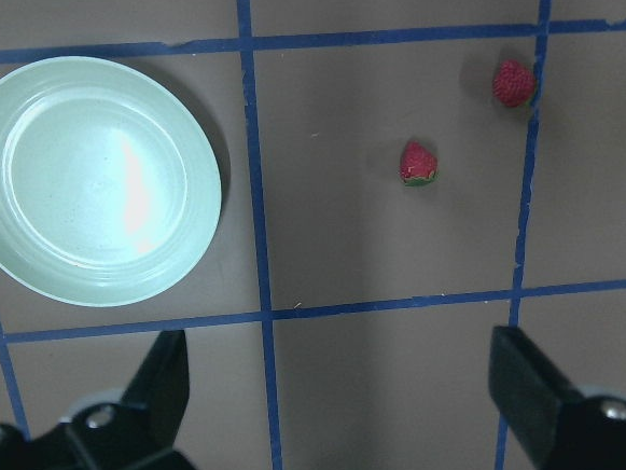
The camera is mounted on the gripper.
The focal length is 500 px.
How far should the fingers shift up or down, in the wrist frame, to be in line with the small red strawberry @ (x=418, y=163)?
About 2.9 cm up.
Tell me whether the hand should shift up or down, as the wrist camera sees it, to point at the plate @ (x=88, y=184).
Shift up, then it points at the plate.
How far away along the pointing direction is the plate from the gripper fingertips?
Roughly 25.4 cm ahead of the tips.
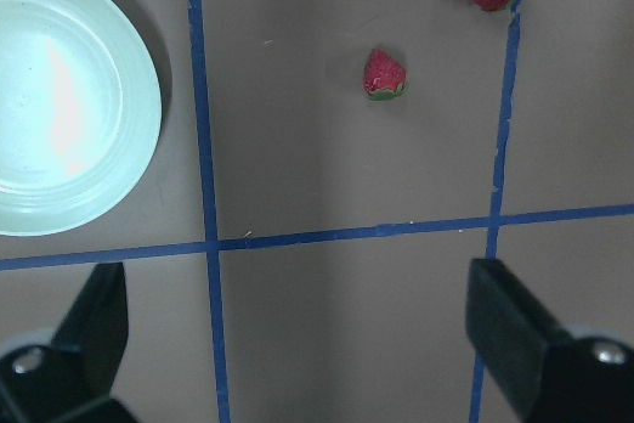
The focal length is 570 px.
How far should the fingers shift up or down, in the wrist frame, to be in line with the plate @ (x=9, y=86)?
About 2.1 cm up.
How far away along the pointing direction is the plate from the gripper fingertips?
Roughly 25.1 cm ahead of the tips.
